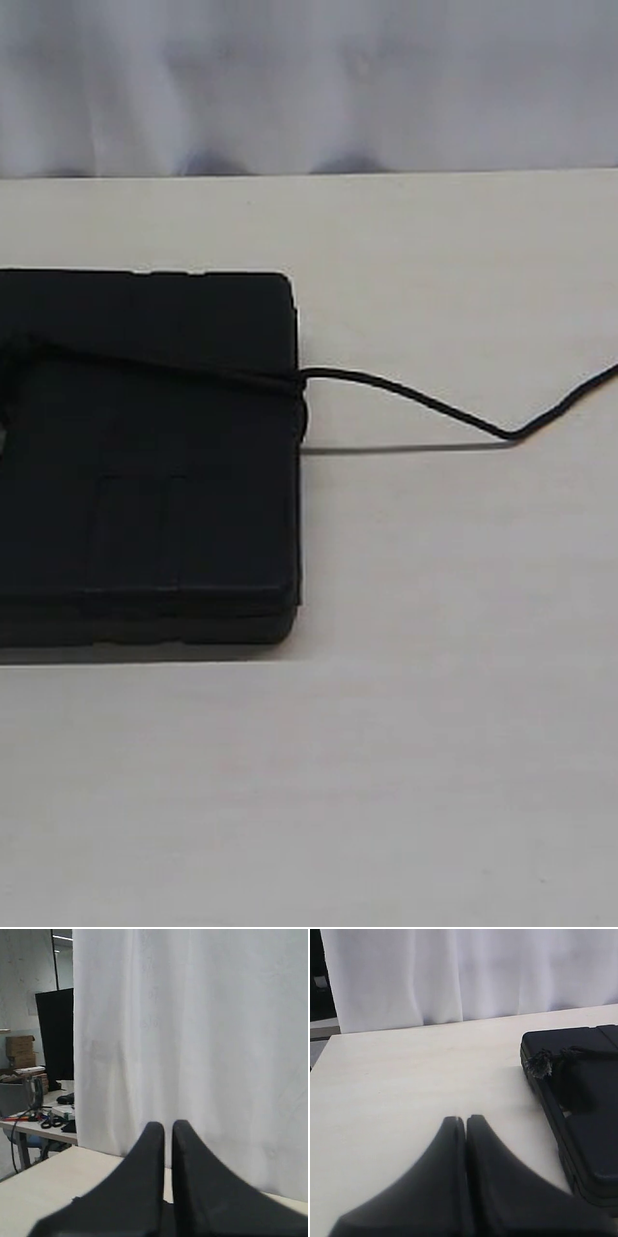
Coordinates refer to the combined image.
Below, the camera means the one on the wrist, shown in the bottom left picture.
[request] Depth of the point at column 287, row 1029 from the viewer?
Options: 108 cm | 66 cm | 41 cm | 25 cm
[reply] 66 cm
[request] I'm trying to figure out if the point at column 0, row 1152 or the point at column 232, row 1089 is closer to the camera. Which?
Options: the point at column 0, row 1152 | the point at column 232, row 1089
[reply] the point at column 232, row 1089
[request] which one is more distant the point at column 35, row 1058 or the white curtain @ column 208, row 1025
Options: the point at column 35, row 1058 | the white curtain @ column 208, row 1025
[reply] the point at column 35, row 1058
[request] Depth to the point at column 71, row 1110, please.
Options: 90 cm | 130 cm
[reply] 130 cm
